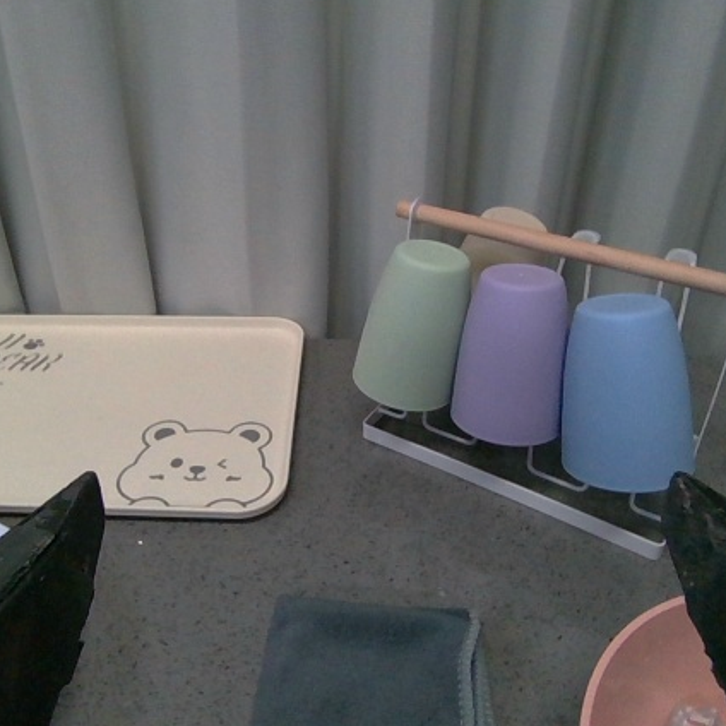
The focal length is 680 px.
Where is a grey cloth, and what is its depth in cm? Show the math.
Location: (353, 670)
Endpoints: (262, 667), (485, 667)
Size in pixels = 485 − 262 = 223 px
Physical size ≈ 11.9 cm
Distance = focal length × physical size ÷ size in pixels = 680 × 11.9 ÷ 223 = 36.3 cm
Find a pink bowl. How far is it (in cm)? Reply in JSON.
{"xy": [630, 706], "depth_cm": 29.2}
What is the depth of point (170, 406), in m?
0.584
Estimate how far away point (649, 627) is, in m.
0.280
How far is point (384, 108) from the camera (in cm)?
59.1
